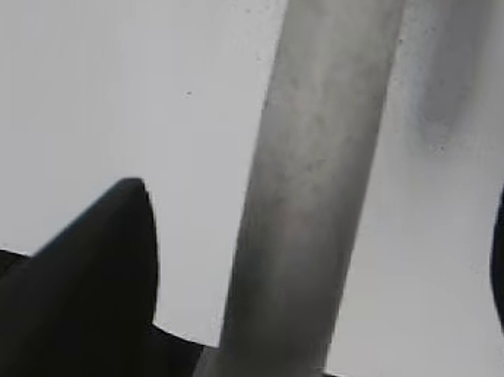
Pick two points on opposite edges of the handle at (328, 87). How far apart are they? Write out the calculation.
Real size ≈ 1.7 cm
Edges: (272, 75), (384, 99)
Apparent size = sqrt((384 - 272)^2 + (99 - 75)^2) = 115 px
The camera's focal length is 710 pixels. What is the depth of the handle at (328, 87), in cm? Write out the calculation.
Distance from the camera = focal length * real size / apparent size = 710 * 1.7 / 115 = 10.5 cm
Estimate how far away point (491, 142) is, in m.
0.26
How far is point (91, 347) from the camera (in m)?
0.09
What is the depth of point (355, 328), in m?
0.30
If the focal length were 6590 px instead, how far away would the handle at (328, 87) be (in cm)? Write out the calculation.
Distance from the camera = focal length * real size / apparent size = 6590 * 1.7 / 115 = 97.4 cm
